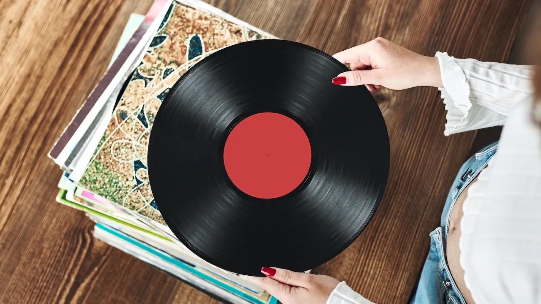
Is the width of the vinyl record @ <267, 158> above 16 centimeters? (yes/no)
yes
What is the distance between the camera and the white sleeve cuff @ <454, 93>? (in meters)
0.570 meters
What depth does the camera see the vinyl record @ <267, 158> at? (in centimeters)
57.0 centimeters
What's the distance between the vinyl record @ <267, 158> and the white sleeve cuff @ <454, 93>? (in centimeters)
25.8 centimeters
